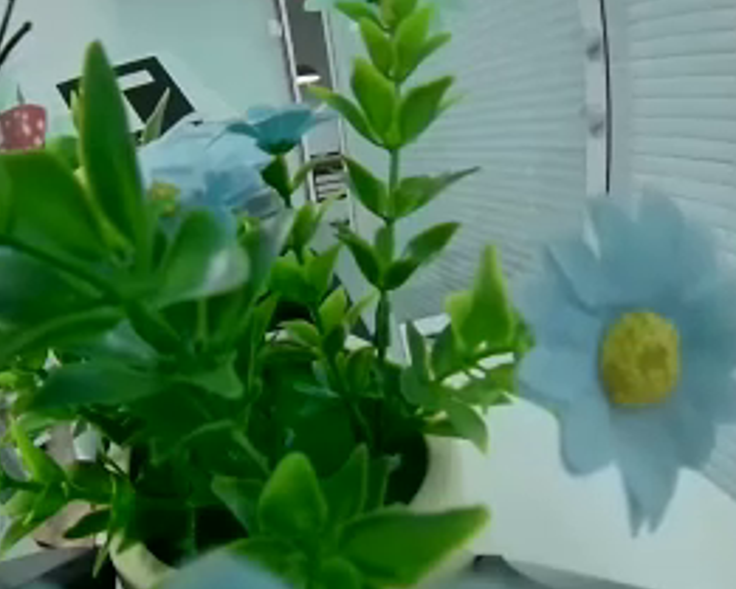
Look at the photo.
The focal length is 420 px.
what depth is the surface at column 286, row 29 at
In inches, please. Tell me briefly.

The range from the camera to the surface at column 286, row 29 is 83.8 inches.

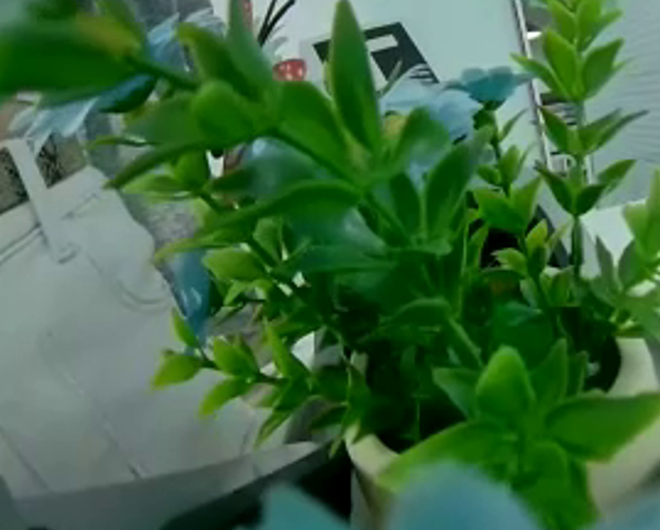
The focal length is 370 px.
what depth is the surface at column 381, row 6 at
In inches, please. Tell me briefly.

The range from the camera to the surface at column 381, row 6 is 78.0 inches.

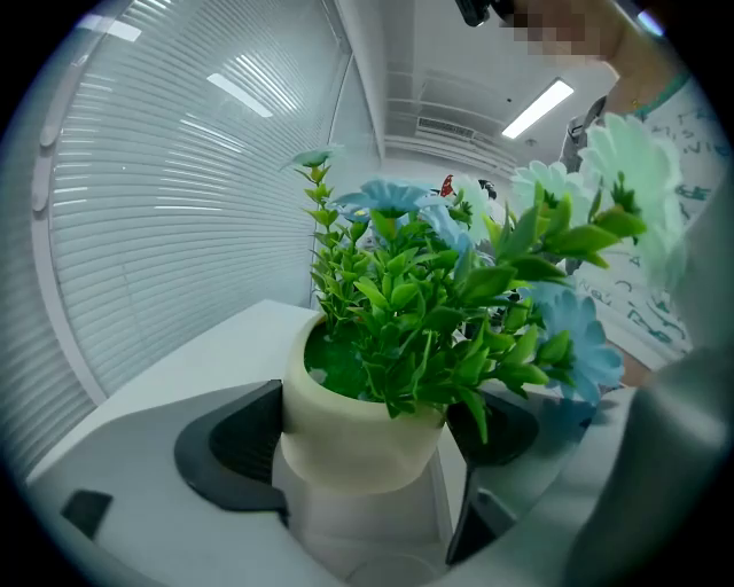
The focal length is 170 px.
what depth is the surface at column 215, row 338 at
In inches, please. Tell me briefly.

The range from the camera to the surface at column 215, row 338 is 13.2 inches.

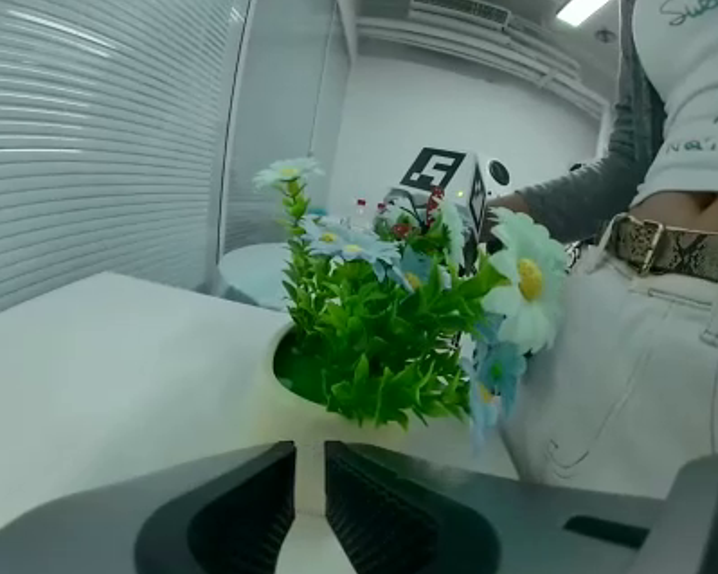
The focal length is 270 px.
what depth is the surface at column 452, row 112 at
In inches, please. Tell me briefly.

The range from the camera to the surface at column 452, row 112 is 107.5 inches.

